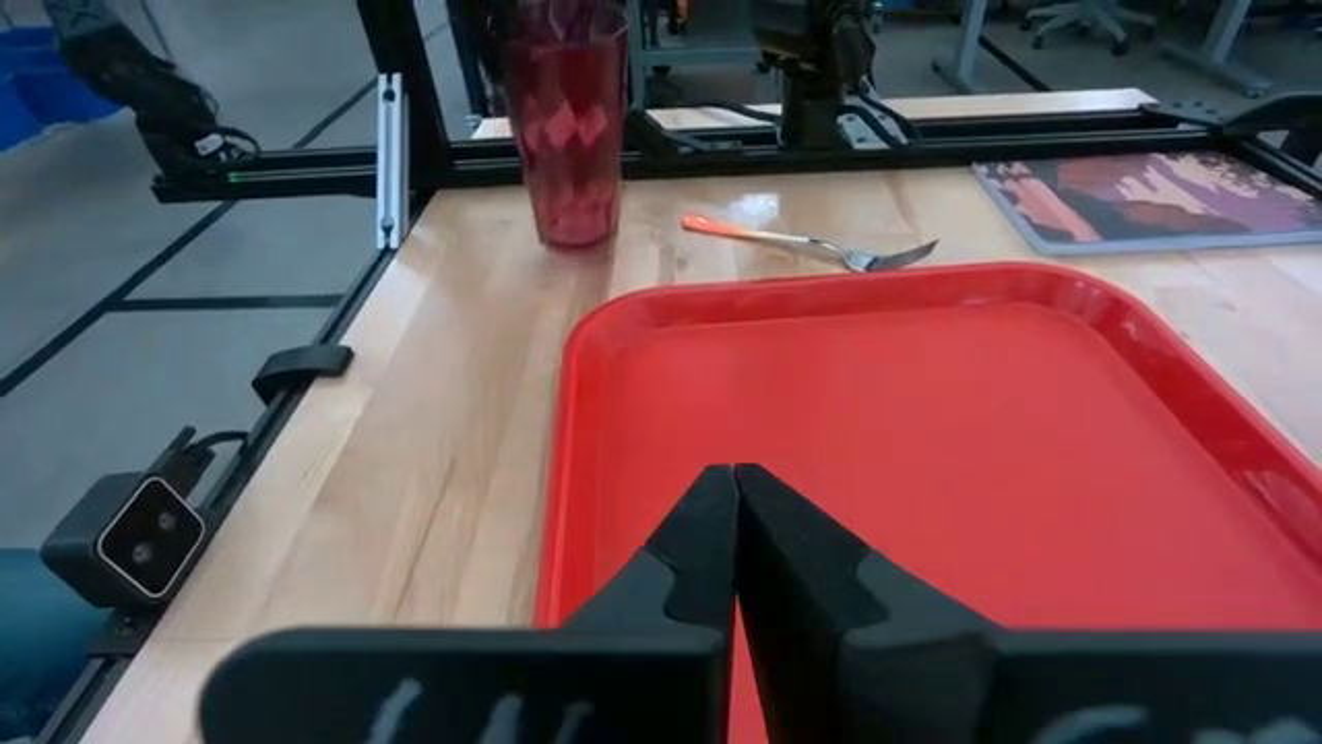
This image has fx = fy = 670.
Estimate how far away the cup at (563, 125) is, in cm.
45.5
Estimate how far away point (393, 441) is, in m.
0.374
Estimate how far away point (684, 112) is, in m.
0.723
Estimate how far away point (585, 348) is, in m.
0.398
